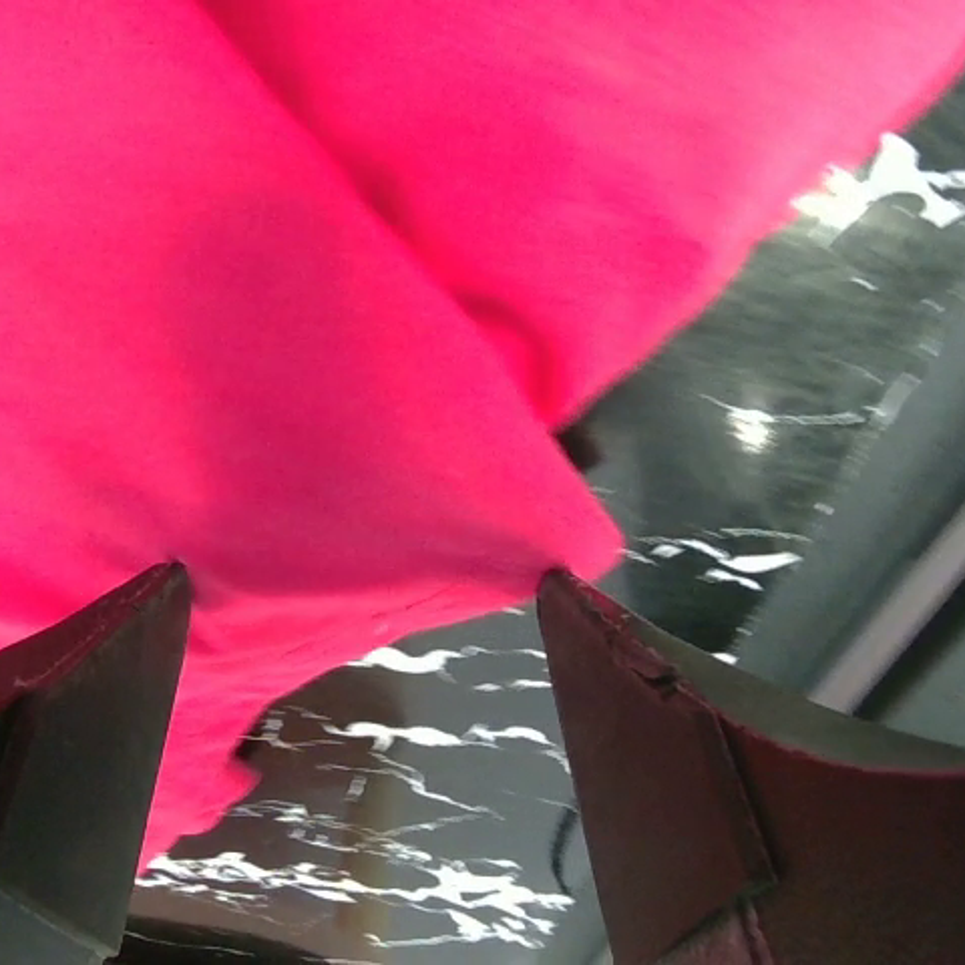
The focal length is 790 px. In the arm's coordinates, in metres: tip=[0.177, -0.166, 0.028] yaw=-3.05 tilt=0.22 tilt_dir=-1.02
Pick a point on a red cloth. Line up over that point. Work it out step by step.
Red cloth: pixel (115, 286)
Where the gripper would land: (365, 587)
Offset right in the image ≈ -0.040 m
Offset up in the image ≈ 0.057 m
Image right, in the arm's axes = (cos(yaw), sin(yaw)) = (cos(-3.05), sin(-3.05)) = (-0.996, -0.091)
Image up, in the arm's axes = (-sin(yaw), cos(yaw)) = (0.091, -0.996)
Move = offset right · image right + offset up · image up = -0.040 · (-0.996, -0.091) + 0.057 · (0.091, -0.996) = (0.045, -0.053) m
Goal = tip + move = (0.177, -0.166) + (0.045, -0.053) = (0.222, -0.219) m
Distance to move = √(0.045² + (-0.053)²) = 0.070 m
Lined up to begin with (within 0.02 m)? 0.070 ≥ 0.02, so no
